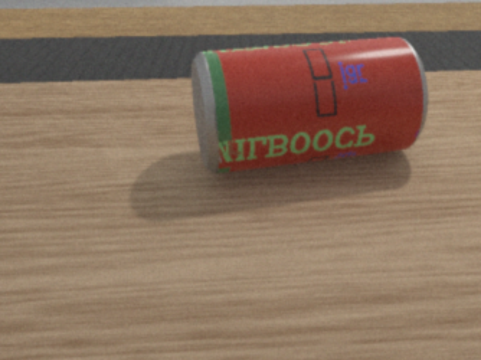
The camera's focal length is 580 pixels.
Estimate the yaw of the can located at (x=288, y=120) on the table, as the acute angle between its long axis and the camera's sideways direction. 11°.
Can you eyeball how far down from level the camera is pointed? 29°.
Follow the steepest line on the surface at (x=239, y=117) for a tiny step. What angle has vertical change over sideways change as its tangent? 74°.
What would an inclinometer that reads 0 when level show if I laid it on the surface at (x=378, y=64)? 36°.
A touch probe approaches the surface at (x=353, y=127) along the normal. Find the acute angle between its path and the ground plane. 5°.
